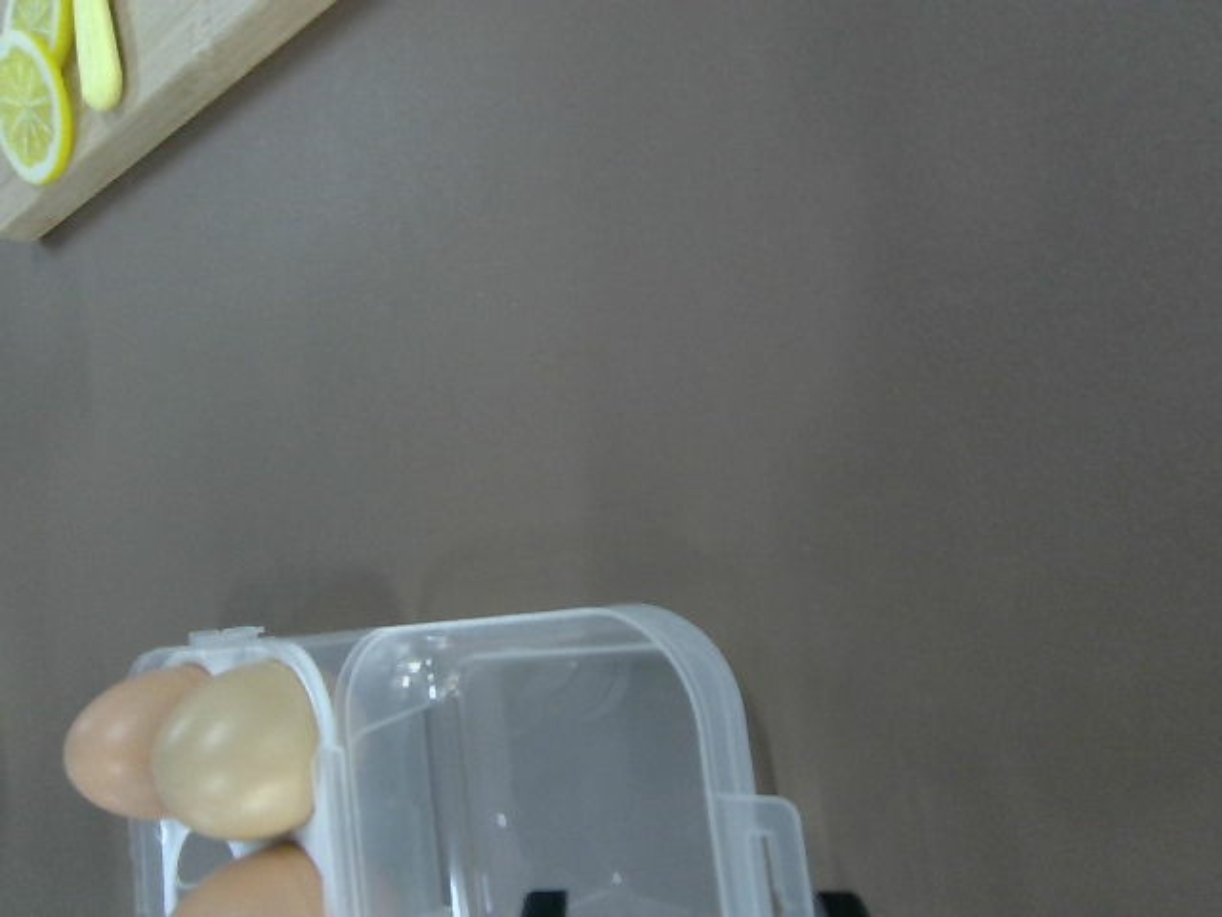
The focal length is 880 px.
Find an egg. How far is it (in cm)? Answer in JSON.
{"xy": [107, 746], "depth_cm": 23.0}
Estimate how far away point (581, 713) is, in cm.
20.8
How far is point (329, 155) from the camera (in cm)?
27.2
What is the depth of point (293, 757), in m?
0.208
